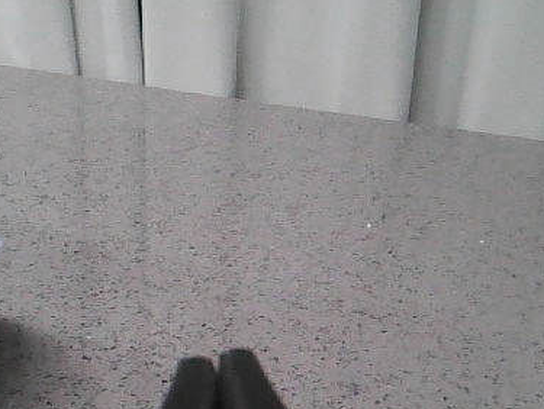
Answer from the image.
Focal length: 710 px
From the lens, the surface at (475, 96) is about 25.9 inches away.
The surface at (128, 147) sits 23.1 inches from the camera.
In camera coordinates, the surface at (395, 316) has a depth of 16.0 inches.
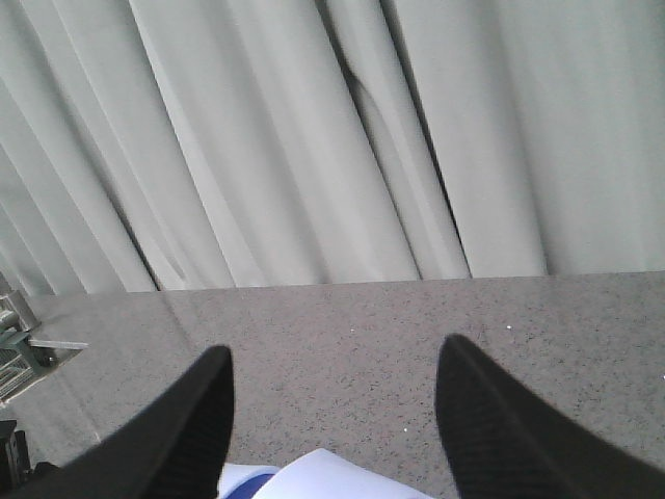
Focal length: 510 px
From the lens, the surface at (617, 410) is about 16.3 inches away.
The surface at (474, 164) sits 24.1 inches from the camera.
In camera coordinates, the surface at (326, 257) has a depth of 32.0 inches.
